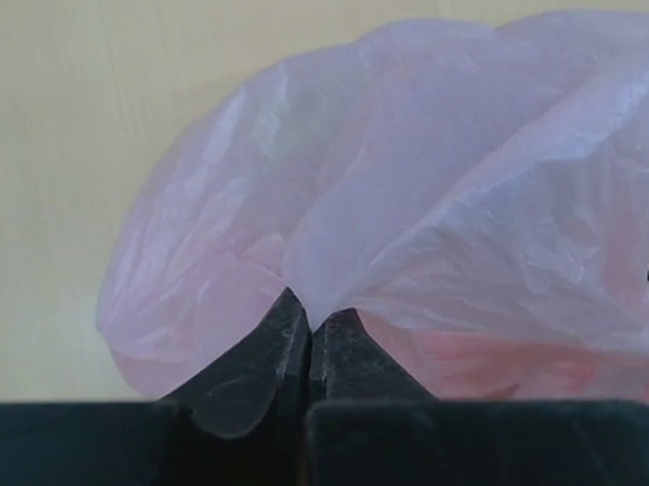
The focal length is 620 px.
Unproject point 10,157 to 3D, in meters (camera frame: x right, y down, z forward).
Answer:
(-0.173, -0.048, 0.342)

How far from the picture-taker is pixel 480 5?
34.9 centimetres

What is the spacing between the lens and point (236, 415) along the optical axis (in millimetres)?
72

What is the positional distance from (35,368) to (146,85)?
16.3 cm

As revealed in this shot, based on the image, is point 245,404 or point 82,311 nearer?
point 245,404

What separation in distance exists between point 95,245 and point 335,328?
0.849 feet

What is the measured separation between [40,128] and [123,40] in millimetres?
68

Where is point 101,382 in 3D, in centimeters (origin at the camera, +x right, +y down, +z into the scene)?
(-11.5, 7.2, 32.5)

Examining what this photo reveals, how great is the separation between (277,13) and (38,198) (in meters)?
0.168

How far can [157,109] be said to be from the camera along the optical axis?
0.344m

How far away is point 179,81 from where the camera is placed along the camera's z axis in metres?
0.346

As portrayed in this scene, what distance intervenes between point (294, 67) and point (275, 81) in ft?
0.044

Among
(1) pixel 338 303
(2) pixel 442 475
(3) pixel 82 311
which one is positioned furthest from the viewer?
(3) pixel 82 311

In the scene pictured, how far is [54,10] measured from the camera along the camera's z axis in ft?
1.160

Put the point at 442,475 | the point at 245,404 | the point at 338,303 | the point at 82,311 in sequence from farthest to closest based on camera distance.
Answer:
the point at 82,311 → the point at 338,303 → the point at 245,404 → the point at 442,475

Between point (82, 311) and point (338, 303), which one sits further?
point (82, 311)

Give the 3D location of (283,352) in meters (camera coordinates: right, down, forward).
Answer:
(-0.006, 0.017, 0.098)

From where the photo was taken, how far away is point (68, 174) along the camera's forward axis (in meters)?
0.340

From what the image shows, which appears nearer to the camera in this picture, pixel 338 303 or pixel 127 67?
pixel 338 303

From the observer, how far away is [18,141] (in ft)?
1.127

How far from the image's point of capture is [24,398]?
325 mm

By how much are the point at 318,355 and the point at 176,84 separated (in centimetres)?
28.3

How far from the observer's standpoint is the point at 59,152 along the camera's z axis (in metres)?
0.342
